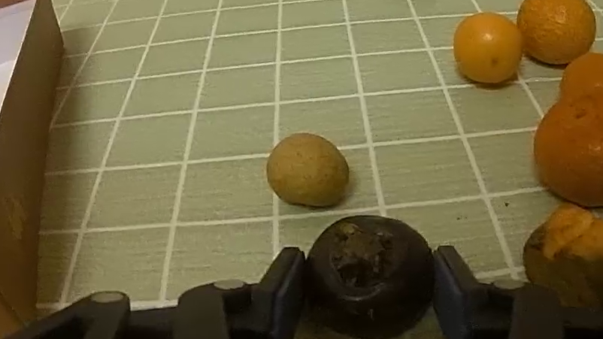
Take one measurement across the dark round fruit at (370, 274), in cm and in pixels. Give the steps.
Physical size ≈ 3.3 cm
Edges: (365, 338), (376, 216)
Apparent size = √((376 − 365)² + (338 − 216)²) = 122 px
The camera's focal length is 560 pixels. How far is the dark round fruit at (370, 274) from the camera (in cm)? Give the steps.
Distance = focal length × physical size ÷ apparent size = 560 × 3.3 ÷ 122 = 15.1 cm
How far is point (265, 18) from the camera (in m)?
0.31
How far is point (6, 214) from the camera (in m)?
0.15
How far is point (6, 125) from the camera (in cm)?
17.0
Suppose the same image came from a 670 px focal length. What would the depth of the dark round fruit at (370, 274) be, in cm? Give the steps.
Distance = focal length × physical size ÷ apparent size = 670 × 3.3 ÷ 122 = 18.1 cm
